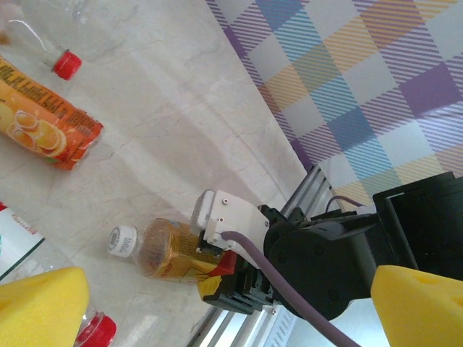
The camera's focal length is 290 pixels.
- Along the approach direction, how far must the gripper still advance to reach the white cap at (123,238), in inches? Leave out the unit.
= 6.2
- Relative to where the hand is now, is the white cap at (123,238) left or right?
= left
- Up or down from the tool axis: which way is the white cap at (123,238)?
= down
